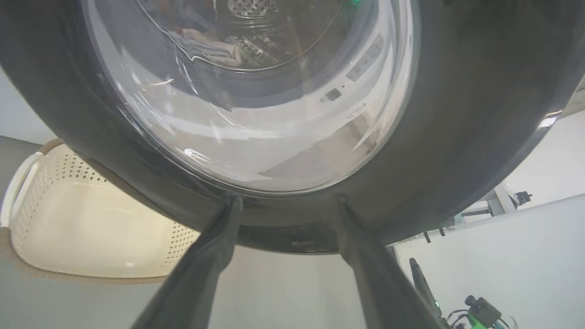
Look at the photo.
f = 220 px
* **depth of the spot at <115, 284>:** 41.7 cm
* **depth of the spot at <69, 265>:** 38.5 cm
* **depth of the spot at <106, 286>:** 40.8 cm
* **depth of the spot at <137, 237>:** 48.7 cm
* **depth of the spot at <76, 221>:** 41.8 cm
